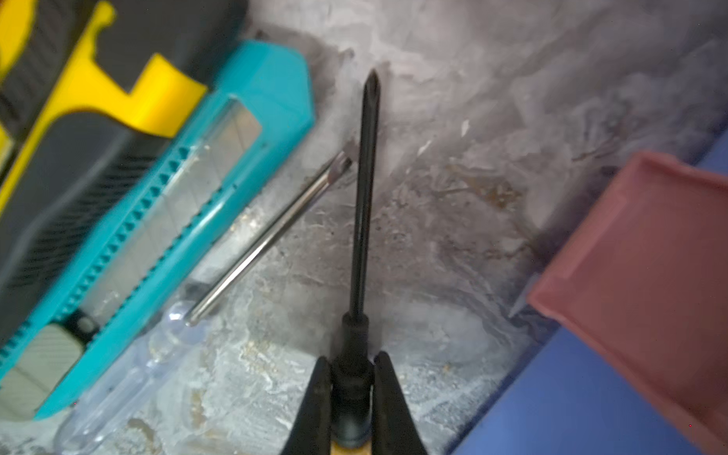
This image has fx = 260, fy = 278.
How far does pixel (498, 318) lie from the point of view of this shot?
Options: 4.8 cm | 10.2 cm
10.2 cm

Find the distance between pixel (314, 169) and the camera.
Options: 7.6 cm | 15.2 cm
7.6 cm

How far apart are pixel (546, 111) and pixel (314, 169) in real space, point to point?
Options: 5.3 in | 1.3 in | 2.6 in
2.6 in

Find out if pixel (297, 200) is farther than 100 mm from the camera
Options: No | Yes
No

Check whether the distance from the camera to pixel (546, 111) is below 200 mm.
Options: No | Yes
Yes

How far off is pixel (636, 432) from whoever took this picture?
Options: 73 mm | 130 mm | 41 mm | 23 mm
73 mm

